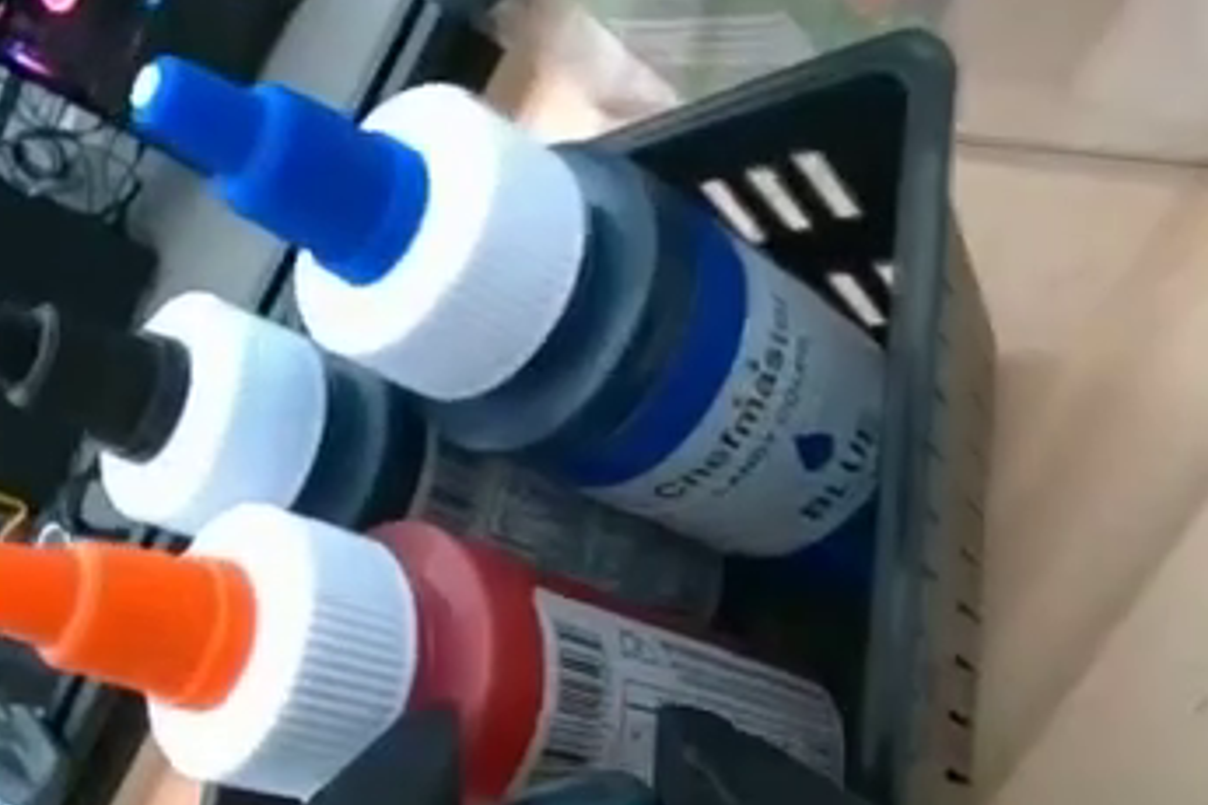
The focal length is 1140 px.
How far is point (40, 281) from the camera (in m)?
2.172
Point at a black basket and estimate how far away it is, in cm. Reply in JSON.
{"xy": [838, 124], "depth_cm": 12.9}
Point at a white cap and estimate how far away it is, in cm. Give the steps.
Location: (446, 323)
Opposite edges: (388, 377), (509, 124)
Span in the image = sqrt((509 - 388)**2 + (377 - 124)**2) = 280 px
Actual span ~ 2.5 cm
Depth = focal length * actual span / span in the image = 1140 * 2.5 / 280 = 10.2 cm
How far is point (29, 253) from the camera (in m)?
2.149
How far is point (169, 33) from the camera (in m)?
2.042
